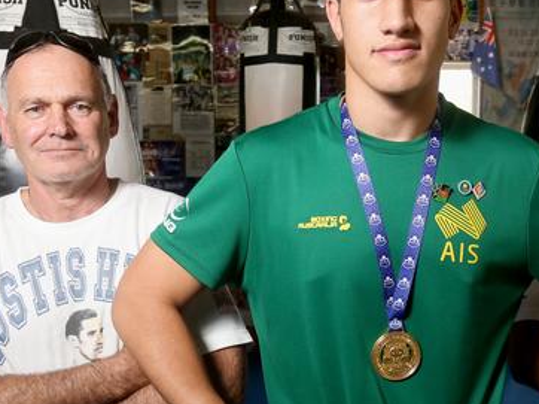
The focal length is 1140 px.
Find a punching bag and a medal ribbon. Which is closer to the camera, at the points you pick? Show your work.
Punching bag: pixel (277, 49), depth: about 443.5 cm
Medal ribbon: pixel (375, 216), depth: about 179.9 cm
Depths: 179.9 < 443.5
Closer: medal ribbon
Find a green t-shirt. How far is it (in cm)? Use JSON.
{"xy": [341, 318], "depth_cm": 179.2}
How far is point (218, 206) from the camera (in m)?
1.791
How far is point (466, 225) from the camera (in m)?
1.815
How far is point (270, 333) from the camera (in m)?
1.837
